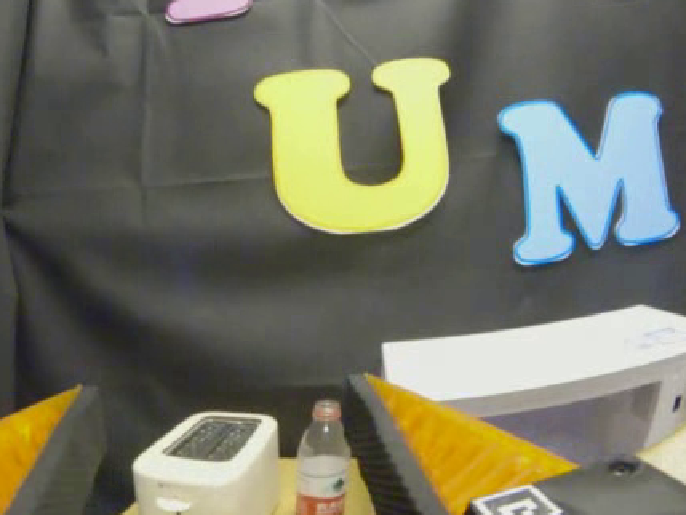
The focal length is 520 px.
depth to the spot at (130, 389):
0.84 m
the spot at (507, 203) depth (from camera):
0.85 m
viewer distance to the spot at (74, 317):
0.83 m
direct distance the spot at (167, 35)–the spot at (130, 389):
0.78 m
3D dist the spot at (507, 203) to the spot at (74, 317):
0.79 m
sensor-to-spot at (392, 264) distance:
0.85 m
